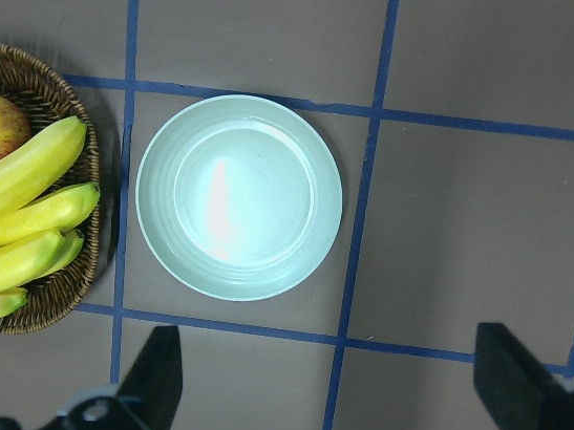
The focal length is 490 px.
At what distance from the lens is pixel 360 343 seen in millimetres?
512

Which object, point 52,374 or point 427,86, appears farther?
point 52,374

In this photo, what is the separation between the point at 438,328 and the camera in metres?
0.50

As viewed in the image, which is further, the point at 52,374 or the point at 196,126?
the point at 52,374

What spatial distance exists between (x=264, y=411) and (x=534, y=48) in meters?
0.45

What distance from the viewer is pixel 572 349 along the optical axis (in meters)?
0.50

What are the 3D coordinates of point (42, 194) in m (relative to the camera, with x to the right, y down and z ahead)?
(-0.234, -0.020, 0.472)

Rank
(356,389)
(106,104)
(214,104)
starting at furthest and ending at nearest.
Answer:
(356,389)
(106,104)
(214,104)

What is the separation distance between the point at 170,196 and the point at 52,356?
0.23 meters

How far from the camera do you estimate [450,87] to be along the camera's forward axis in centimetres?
45.4

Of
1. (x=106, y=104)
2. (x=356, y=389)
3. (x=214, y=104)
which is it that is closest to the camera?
(x=214, y=104)

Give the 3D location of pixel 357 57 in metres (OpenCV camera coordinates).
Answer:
(0.065, -0.147, 0.455)

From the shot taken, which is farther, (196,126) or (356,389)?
(356,389)

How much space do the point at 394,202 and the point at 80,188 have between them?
29.1 cm

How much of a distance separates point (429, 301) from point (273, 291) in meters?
0.16

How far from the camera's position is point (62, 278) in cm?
49.7

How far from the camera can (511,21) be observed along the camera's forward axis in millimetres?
439

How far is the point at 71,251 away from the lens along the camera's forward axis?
45.7 cm

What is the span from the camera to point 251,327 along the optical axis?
0.52 m

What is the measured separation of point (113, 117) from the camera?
0.48 m

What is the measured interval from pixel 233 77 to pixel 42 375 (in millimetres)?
389

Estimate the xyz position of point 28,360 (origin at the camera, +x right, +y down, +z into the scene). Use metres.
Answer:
(-0.285, 0.161, 0.542)

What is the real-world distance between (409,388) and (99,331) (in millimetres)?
338
